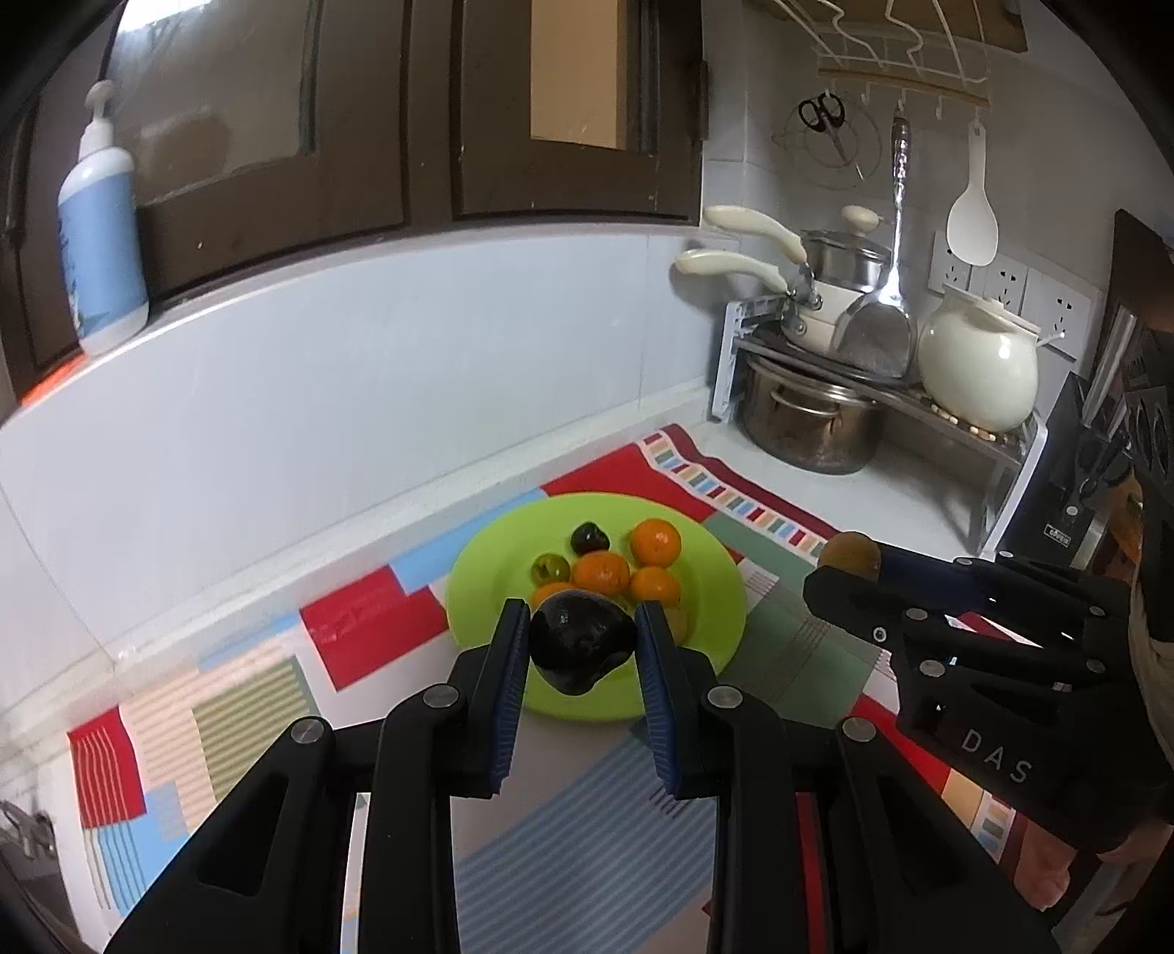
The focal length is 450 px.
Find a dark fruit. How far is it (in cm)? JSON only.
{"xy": [580, 634], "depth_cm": 10.8}
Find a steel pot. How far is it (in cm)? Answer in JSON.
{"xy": [817, 425], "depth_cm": 45.3}
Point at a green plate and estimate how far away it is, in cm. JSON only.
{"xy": [491, 571], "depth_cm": 34.2}
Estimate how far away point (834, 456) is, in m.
0.47
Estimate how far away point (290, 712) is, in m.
0.24
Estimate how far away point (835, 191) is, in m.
0.41
